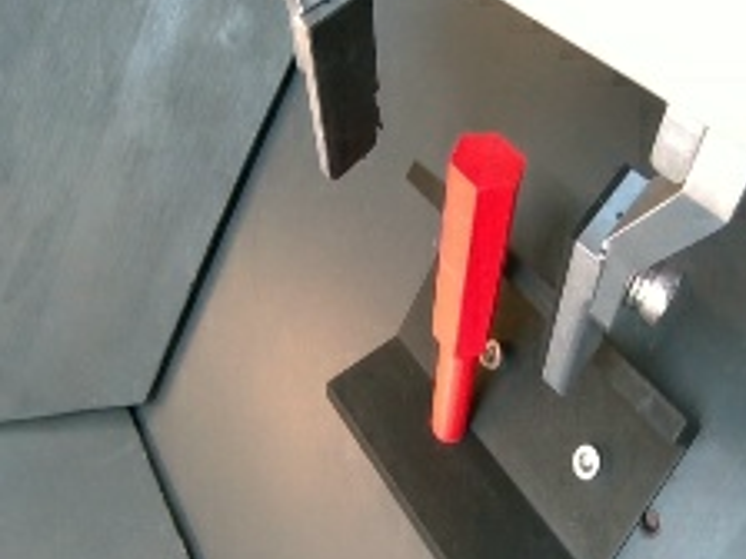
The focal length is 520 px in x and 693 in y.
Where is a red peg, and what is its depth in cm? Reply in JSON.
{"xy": [484, 174], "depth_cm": 14.6}
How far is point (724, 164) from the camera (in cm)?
7.5
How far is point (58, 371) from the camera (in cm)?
35.3
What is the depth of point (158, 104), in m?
0.312
